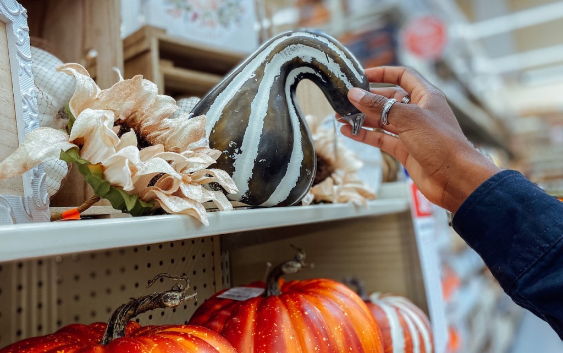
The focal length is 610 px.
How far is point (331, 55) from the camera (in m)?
0.690
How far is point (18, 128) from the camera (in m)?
0.544
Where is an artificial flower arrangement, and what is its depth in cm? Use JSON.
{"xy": [335, 169], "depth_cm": 84.2}
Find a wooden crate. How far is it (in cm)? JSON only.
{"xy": [176, 62], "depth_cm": 103.9}
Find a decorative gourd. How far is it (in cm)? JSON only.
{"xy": [276, 115], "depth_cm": 67.1}
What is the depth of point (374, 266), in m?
1.066
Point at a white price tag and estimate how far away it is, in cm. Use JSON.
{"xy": [241, 293], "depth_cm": 76.5}
